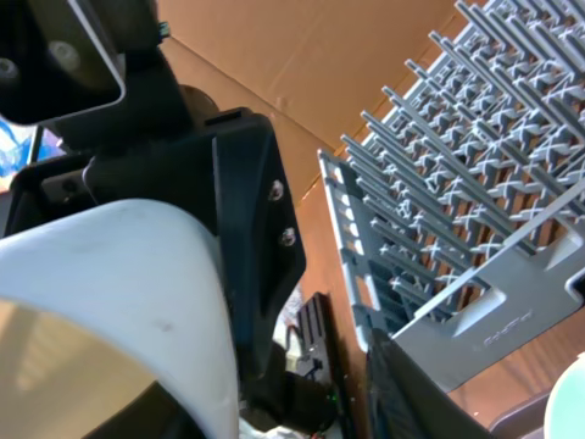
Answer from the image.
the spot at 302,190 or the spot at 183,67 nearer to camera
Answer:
The spot at 183,67
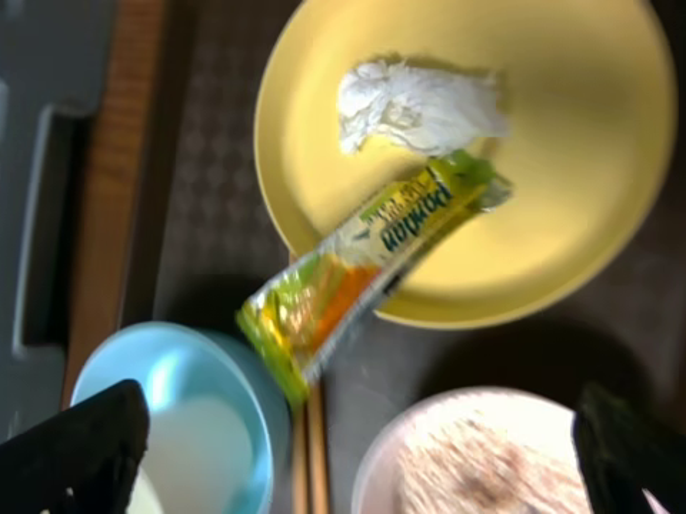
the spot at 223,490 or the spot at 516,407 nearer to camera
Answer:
The spot at 516,407
